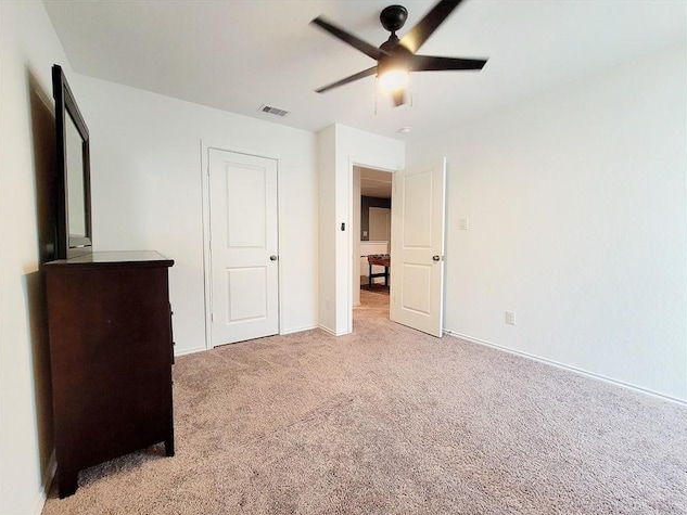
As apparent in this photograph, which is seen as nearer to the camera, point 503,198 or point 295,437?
point 295,437

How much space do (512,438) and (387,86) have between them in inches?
83.6

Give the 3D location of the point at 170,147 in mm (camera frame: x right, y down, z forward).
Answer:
(-1557, -990, 2621)

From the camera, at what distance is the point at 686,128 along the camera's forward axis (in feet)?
6.25

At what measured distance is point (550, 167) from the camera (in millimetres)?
2523

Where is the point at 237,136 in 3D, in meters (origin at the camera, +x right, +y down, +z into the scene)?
(-1.08, -1.24, 2.96)

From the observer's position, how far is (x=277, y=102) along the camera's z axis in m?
2.69

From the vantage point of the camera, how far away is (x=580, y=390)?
213cm

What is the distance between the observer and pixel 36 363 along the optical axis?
4.06 feet

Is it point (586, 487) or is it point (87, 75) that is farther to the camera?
point (87, 75)

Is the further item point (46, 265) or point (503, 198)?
point (503, 198)

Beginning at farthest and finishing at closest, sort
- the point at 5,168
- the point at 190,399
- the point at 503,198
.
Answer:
1. the point at 503,198
2. the point at 190,399
3. the point at 5,168

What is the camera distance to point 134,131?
2.46 metres

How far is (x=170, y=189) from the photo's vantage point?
2.64m

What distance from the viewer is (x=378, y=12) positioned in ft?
5.30

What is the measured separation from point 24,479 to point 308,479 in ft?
3.49

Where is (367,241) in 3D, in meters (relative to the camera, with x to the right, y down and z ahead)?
(0.64, -0.43, 7.71)

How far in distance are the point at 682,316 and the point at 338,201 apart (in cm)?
285

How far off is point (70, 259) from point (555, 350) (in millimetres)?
3445

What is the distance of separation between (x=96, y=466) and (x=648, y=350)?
3455 mm

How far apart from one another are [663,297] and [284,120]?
11.5ft

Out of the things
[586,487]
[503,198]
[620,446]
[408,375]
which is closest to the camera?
[586,487]

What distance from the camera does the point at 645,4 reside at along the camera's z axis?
158 centimetres
